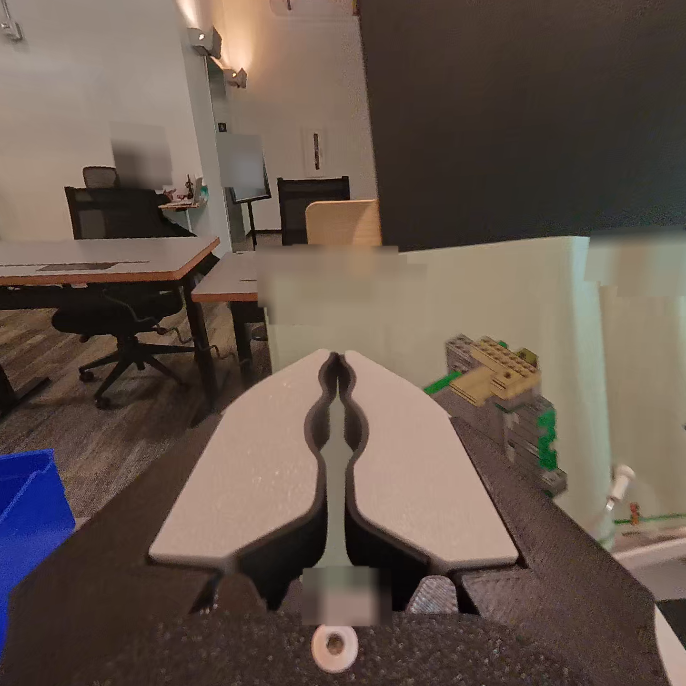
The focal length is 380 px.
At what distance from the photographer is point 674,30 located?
24.6 centimetres

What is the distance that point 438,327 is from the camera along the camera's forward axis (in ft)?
0.664

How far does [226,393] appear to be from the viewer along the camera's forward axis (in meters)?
2.031

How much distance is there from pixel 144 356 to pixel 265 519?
2308 mm

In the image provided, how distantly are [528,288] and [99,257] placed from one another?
1.828 m

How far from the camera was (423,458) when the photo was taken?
0.264ft

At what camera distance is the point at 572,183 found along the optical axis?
8.89 inches

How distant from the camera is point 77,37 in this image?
3.576 metres

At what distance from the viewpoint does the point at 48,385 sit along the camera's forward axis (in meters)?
2.159

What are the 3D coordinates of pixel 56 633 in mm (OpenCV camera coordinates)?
(-39, 40, 48)

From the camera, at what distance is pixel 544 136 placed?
0.225 m

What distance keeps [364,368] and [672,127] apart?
26.1 cm

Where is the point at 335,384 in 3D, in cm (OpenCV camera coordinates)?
(-0.3, 1.5, 12.5)

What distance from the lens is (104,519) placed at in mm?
65

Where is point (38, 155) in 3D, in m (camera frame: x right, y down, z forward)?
(-2.893, -1.729, 3.842)

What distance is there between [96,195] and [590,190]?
2.577 metres
